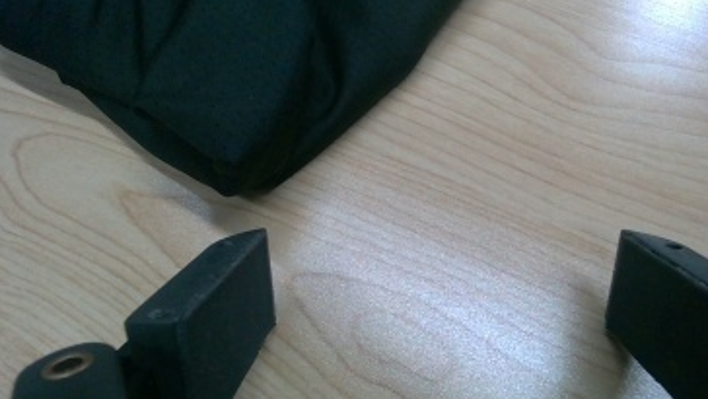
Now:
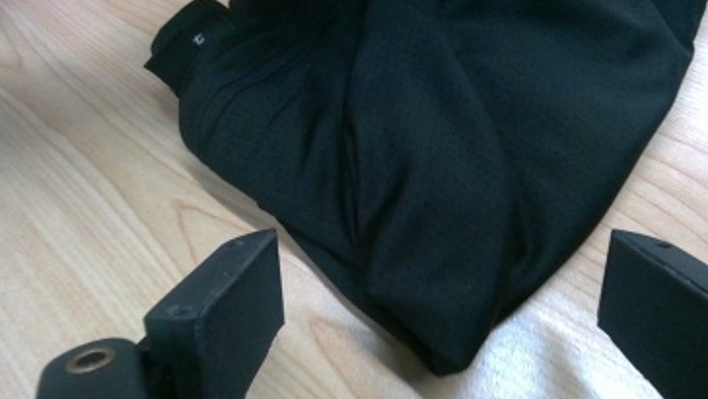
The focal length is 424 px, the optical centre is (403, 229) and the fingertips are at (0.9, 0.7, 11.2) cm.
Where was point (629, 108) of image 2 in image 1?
out of view
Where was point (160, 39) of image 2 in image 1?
out of view
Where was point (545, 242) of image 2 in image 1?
[347, 79]
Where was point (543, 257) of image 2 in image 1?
[344, 94]
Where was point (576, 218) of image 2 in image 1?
[385, 61]
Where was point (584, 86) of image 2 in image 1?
out of view
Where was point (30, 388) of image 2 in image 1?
out of view
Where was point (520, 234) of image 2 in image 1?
[320, 69]
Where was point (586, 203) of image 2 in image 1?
[398, 47]
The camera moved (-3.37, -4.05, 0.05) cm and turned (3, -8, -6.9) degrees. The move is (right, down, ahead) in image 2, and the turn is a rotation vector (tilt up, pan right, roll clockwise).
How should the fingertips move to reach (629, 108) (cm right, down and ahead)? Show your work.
Same point in image 1: out of view, so can't triangulate
Depth ≈ 14.6 cm
Right of the camera = (x − centre x) × depth / focal length = (629 − 403) × 14.6 / 424 = 7.8 cm
Down from the camera = (y − centre y) × depth / focal length = (108 − 229) × 14.6 / 424 = -4.2 cm
From the fingertips = (right, down, depth) − fingertips = (7.8, -4.2, 14.6) − (0.9, 0.7, 11.2) = (6.9, -4.9, 3.4) cm
Between the fingers? no
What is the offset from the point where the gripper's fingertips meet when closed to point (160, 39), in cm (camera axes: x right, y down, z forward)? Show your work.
Same point in image 1: out of view, so can't triangulate
Depth ≈ 16.2 cm
Right of the camera = (x − centre x) × depth / focal length = (160 − 403) × 16.2 / 424 = -9.3 cm
Down from the camera = (y − centre y) × depth / focal length = (39 − 229) × 16.2 / 424 = -7.3 cm
From the fingertips = (right, down, depth) − fingertips = (-9.3, -7.3, 16.2) − (0.9, 0.7, 11.2) = (-10.2, -8.0, 5.0) cm
Between the fingers? no
